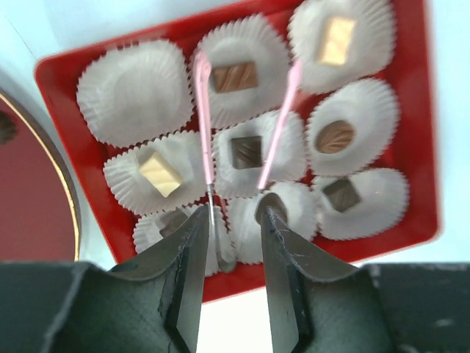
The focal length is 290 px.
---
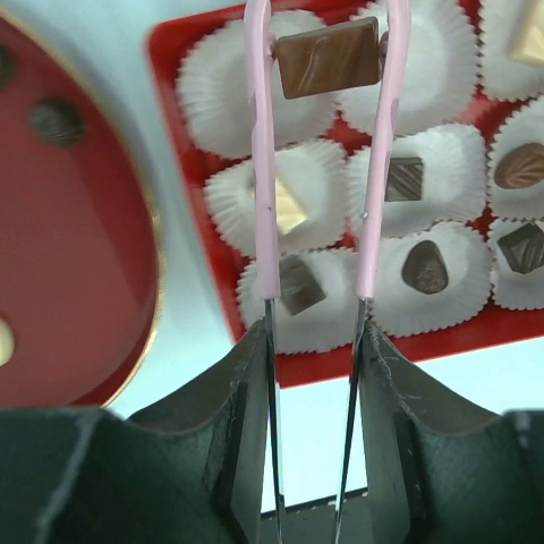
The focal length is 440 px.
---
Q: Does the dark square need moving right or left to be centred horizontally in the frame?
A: left
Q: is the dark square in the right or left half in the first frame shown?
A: right
